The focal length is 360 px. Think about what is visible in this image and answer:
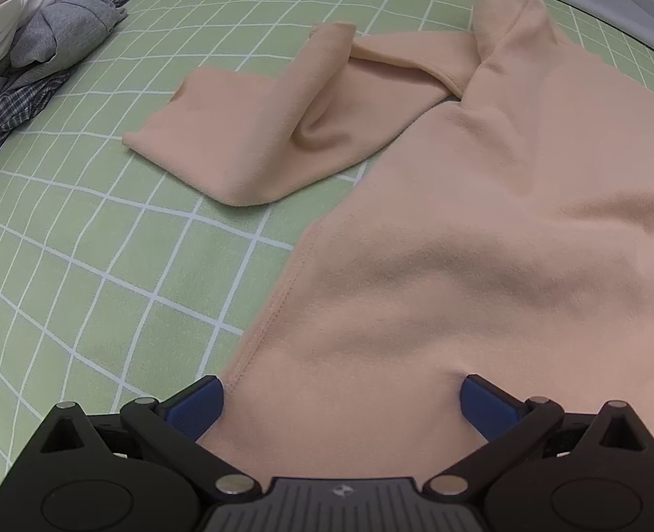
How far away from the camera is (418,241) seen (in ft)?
0.512

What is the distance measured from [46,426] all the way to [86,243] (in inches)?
6.26

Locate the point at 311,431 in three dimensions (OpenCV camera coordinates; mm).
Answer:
(-7, 69, 141)

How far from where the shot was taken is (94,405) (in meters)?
0.154

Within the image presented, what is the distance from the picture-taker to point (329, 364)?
0.151 metres

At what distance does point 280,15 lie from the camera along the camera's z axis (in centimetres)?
26.9

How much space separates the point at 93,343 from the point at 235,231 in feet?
0.337

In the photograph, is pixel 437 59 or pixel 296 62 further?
pixel 437 59

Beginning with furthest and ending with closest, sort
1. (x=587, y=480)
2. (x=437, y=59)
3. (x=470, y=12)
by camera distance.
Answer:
(x=470, y=12) → (x=437, y=59) → (x=587, y=480)

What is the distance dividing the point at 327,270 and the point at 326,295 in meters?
0.011

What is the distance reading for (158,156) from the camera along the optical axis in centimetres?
21.1

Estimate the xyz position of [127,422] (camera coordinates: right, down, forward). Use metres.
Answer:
(-0.052, 0.039, 0.077)

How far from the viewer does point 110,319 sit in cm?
17.2

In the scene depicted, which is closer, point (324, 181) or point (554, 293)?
point (554, 293)

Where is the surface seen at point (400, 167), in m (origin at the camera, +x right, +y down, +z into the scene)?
(0.037, -0.051, 0.179)

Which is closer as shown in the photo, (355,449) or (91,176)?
(355,449)

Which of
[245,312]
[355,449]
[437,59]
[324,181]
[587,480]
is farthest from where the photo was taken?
[437,59]

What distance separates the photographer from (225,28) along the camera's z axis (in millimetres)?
270

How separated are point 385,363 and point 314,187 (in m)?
0.101

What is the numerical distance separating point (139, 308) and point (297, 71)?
0.154 metres

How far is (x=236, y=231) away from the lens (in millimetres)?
187

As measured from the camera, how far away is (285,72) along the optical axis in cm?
18.5

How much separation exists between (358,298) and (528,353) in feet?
0.274
